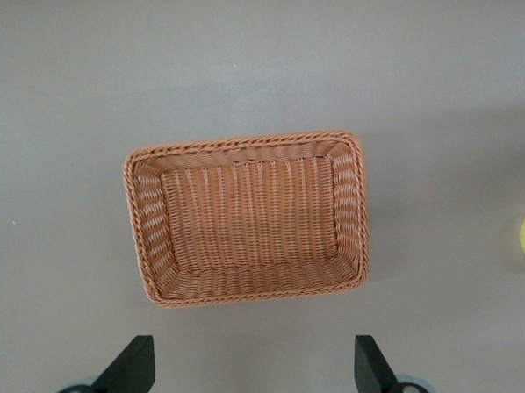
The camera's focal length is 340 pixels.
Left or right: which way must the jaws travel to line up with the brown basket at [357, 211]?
right
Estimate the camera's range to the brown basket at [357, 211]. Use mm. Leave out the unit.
494
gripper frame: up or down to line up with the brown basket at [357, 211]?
up
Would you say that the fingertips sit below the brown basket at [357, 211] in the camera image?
yes
